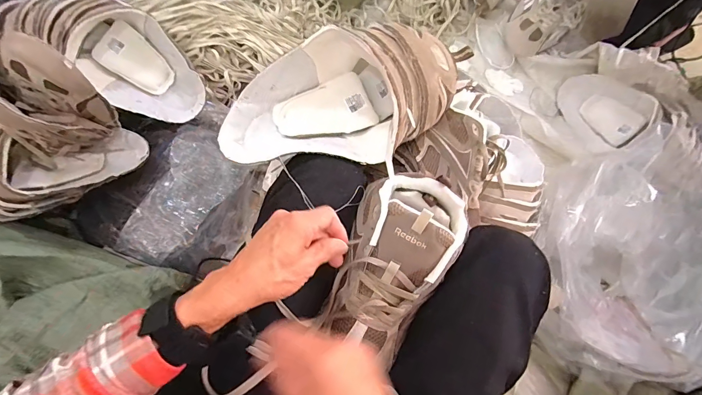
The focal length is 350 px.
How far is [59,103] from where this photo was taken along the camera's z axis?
19.43 inches

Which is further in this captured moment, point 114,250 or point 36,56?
point 114,250

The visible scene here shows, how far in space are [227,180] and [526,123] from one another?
0.707 metres

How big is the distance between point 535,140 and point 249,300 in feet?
2.731

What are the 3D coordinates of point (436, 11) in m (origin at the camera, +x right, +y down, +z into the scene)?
(0.225, -0.492, 0.921)

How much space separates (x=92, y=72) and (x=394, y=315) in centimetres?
65.9

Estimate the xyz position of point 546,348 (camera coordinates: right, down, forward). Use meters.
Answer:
(0.383, 0.297, 0.702)

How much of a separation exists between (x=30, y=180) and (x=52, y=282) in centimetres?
17.3

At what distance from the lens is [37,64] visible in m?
0.429

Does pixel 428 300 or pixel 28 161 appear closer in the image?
pixel 428 300

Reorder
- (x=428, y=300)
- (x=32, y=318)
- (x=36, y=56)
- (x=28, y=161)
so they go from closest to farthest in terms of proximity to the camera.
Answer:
(x=428, y=300) < (x=36, y=56) < (x=32, y=318) < (x=28, y=161)

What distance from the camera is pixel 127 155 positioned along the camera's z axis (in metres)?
0.623

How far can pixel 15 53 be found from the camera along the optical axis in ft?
1.403

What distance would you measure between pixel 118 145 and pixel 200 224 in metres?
0.207

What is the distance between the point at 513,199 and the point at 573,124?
482 millimetres

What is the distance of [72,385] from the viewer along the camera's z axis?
0.241m

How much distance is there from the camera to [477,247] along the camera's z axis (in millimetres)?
361

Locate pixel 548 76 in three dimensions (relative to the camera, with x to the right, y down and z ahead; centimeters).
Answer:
(51.9, -31.8, 92.9)

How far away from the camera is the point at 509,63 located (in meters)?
0.942

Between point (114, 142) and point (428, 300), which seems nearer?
point (428, 300)

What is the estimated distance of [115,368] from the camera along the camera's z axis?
0.248 m

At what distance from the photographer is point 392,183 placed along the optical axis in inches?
15.60

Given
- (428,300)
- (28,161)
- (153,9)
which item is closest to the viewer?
(428,300)
